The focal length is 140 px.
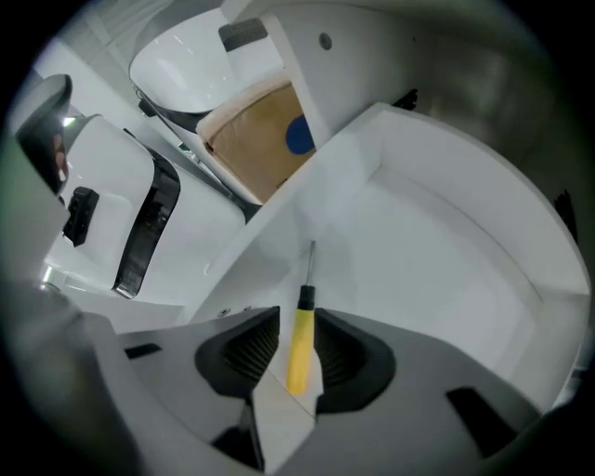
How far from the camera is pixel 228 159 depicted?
0.17 metres

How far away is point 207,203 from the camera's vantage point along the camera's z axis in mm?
489

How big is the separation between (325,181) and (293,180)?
0.03 m

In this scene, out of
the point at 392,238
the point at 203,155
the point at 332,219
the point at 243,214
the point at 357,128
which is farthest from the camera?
the point at 243,214

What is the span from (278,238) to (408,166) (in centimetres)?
16.7

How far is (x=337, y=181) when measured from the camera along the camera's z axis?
0.412ft

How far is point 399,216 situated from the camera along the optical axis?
13.3 cm

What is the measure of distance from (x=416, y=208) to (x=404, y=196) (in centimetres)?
1.9

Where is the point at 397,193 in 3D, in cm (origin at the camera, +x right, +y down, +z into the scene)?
(11.4, -5.3, 14.1)

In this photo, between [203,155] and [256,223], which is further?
[203,155]

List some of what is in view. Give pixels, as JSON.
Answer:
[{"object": "open drawer", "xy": [446, 196]}, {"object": "screwdriver", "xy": [302, 326]}]

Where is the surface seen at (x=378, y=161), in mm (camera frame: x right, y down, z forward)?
(101, -100, 152)

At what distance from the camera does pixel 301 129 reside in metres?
0.20

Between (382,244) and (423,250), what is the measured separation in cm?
4.4

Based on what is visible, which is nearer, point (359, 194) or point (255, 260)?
point (255, 260)

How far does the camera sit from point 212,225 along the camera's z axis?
1.641 feet

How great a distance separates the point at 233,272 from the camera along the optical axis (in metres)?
0.11

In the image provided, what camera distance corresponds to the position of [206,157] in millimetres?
432
